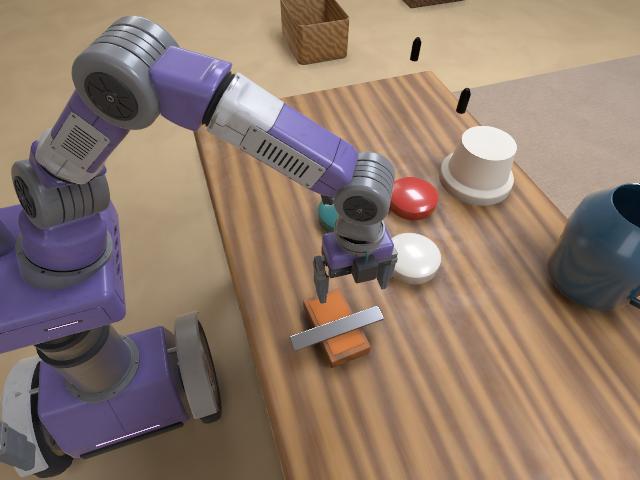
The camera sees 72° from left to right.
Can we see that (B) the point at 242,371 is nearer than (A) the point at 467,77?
Yes

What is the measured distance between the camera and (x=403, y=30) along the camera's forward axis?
10.603 ft

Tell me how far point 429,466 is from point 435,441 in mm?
41

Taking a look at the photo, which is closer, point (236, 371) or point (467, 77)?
point (236, 371)

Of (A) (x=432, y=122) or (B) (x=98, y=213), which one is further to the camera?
(A) (x=432, y=122)

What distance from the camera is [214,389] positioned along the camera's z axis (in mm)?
1490

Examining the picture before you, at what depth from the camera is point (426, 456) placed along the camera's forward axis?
717 mm

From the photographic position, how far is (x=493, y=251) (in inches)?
38.66

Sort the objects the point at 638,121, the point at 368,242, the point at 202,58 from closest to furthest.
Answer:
1. the point at 202,58
2. the point at 368,242
3. the point at 638,121

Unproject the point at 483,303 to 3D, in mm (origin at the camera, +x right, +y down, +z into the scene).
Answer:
(334, 130, 898)

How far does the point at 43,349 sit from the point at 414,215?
0.886 m

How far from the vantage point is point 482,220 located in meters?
1.039

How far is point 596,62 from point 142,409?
11.148 feet

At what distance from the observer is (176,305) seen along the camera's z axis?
1.774m

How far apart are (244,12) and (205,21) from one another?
314 millimetres

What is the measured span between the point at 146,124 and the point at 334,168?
8.52 inches

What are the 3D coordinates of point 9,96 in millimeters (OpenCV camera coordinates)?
(-1875, -867, 2654)

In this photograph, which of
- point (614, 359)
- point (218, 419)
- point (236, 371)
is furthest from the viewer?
point (236, 371)

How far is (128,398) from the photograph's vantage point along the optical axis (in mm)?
1210

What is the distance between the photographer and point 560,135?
2.459 m

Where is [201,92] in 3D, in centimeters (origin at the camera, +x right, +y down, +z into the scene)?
(-12.2, -15.2, 45.4)

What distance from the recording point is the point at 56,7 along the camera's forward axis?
3.390 meters

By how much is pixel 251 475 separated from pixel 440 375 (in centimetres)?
89.0
